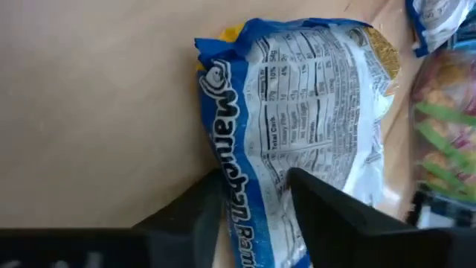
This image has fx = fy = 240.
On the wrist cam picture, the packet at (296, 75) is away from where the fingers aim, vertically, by 4.5 centimeters up.
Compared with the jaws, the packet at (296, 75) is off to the right.
